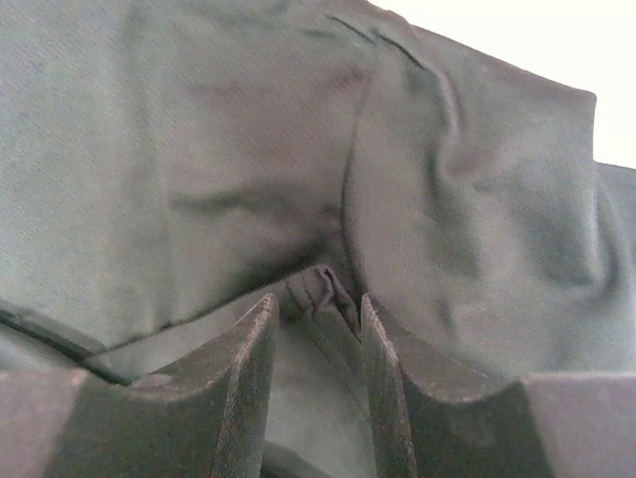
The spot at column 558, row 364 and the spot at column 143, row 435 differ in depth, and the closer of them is the spot at column 143, row 435.
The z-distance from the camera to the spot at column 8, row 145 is 14.9cm.
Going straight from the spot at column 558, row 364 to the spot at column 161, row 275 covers 14.9cm.
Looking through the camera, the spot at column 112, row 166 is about 14.8cm away.
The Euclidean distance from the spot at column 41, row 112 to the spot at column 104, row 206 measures 3.8cm.
